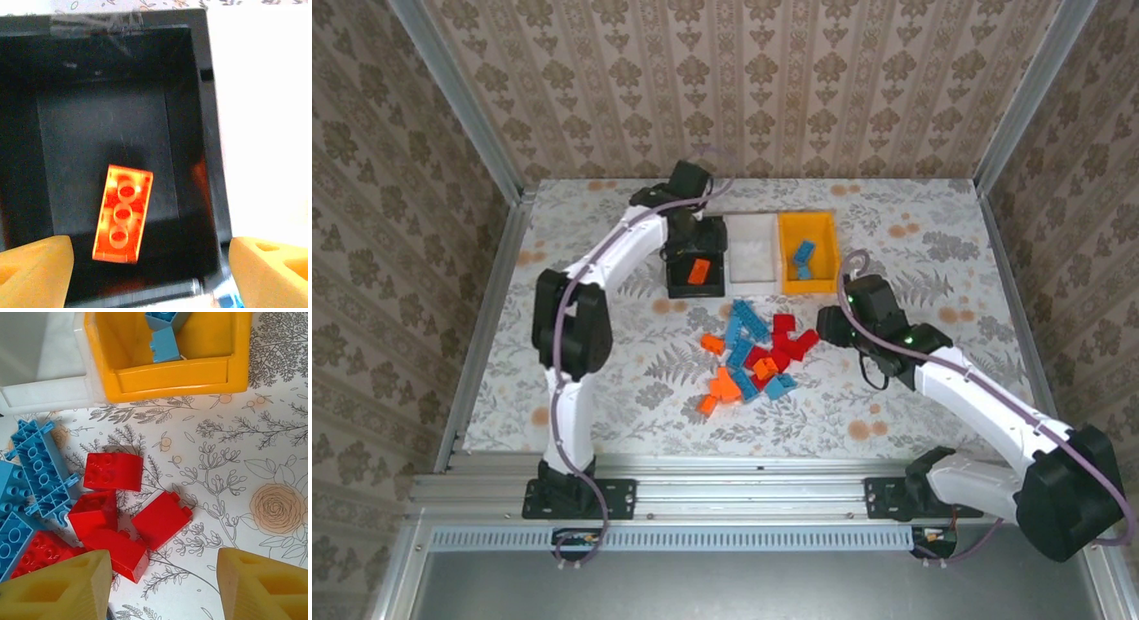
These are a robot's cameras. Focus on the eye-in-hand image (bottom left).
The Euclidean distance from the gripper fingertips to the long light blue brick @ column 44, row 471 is 19 cm.
